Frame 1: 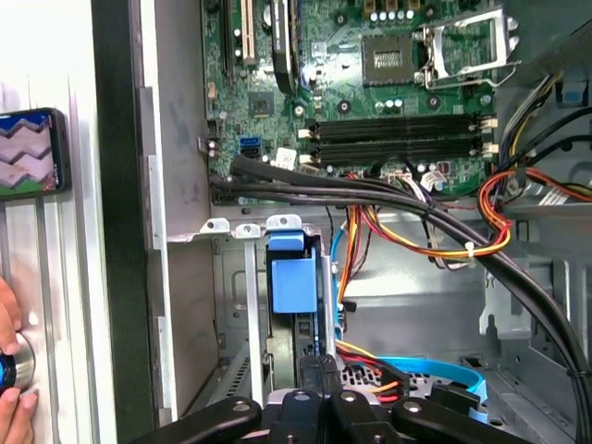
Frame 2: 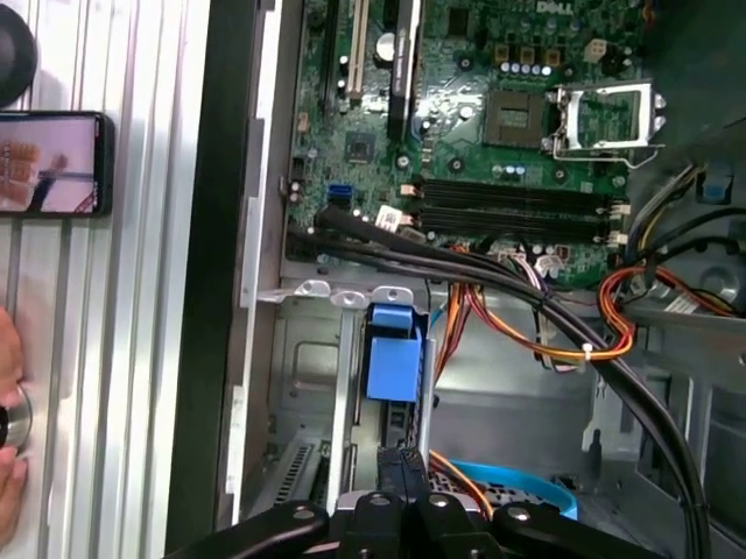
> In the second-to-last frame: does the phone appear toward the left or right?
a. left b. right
a.
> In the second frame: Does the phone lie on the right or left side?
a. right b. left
b.
